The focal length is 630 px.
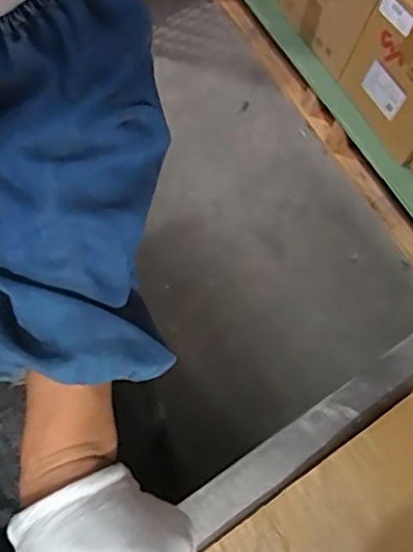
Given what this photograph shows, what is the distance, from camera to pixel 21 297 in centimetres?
31.9

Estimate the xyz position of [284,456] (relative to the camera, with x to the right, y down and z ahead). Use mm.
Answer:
(50, 115, 411)

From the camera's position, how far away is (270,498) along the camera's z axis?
1.298ft

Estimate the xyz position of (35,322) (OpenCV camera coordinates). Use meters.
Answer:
(-0.087, 0.023, 0.319)

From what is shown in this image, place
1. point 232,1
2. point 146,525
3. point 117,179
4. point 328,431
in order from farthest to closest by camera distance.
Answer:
1. point 232,1
2. point 328,431
3. point 117,179
4. point 146,525

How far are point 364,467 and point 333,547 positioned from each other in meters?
0.051

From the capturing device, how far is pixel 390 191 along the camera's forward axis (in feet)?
4.052

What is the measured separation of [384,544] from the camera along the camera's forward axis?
389mm

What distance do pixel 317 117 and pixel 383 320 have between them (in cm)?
44.2

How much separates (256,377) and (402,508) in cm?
66.8

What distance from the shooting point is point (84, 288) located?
325 millimetres

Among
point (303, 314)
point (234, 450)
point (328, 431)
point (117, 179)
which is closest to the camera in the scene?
point (117, 179)

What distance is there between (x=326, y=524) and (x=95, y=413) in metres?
0.167

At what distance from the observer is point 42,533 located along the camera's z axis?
0.948 ft

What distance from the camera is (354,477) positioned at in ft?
1.315

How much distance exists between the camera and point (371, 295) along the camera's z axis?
3.890 ft

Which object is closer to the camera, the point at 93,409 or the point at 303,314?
the point at 93,409

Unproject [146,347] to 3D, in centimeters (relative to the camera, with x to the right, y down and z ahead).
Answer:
(-3.2, 3.7, 33.0)

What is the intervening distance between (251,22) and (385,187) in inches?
18.41

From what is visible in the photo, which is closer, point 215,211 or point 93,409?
point 93,409

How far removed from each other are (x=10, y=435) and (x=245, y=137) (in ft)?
3.262

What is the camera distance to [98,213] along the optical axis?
1.054 ft

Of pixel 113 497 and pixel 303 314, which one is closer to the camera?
pixel 113 497
